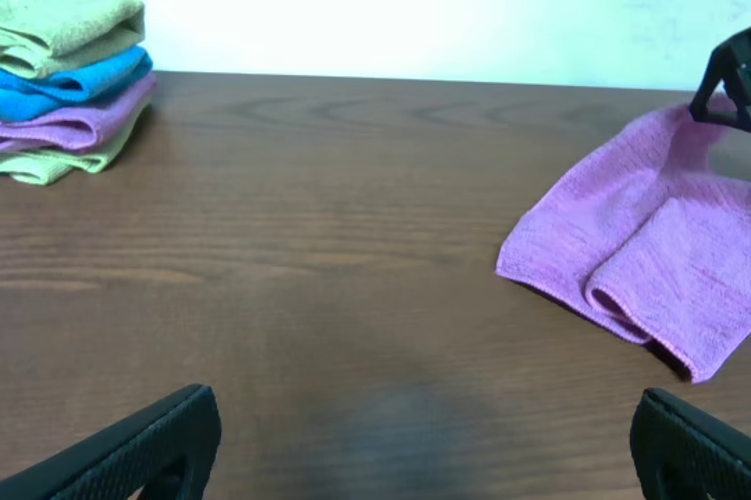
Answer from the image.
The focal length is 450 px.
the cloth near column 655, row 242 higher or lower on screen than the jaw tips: higher
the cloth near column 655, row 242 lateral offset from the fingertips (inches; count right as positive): +7.2
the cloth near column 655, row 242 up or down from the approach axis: down
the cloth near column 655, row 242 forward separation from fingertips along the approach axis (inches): 9.8
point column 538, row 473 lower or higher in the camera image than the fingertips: lower
